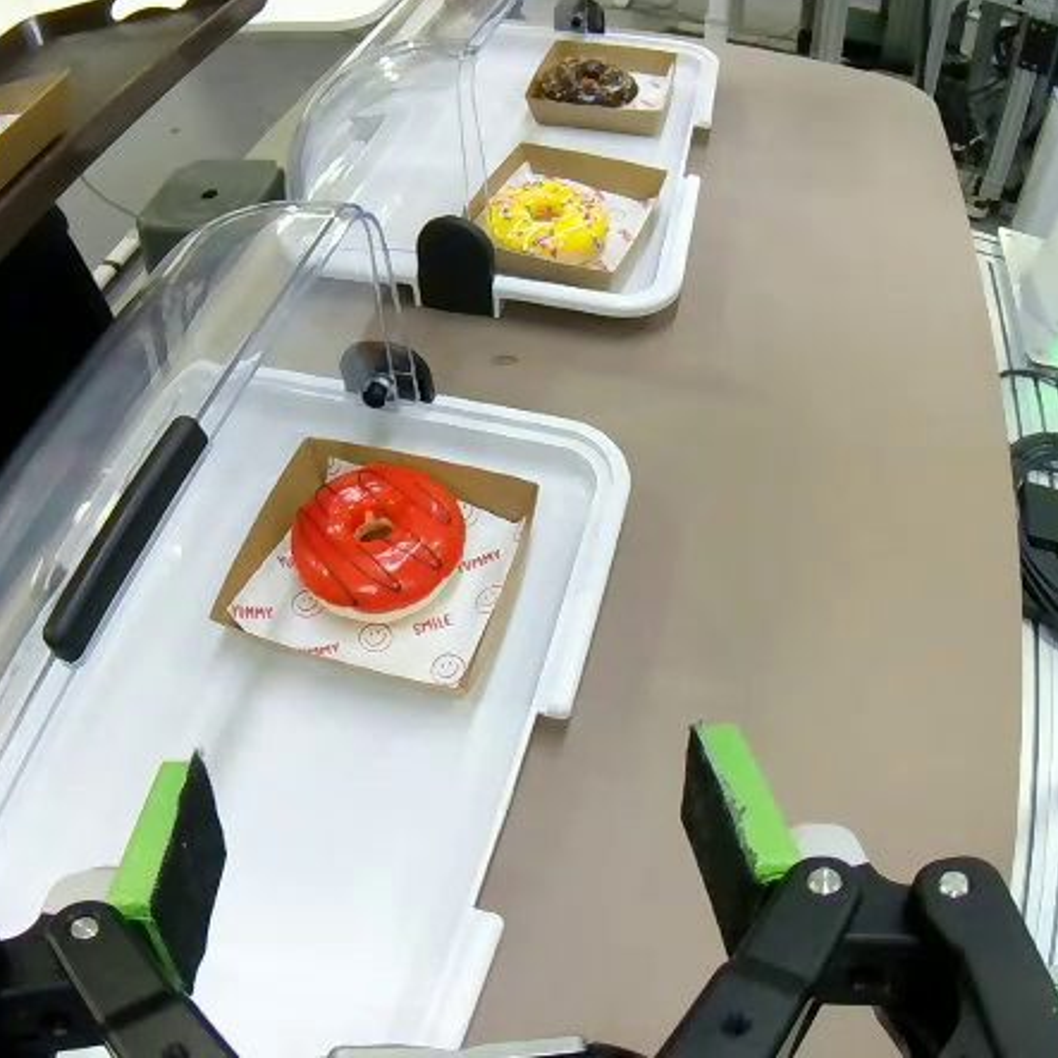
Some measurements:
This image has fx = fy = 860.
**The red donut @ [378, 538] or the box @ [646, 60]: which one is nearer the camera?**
red donut

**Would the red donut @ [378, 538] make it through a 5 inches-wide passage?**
yep

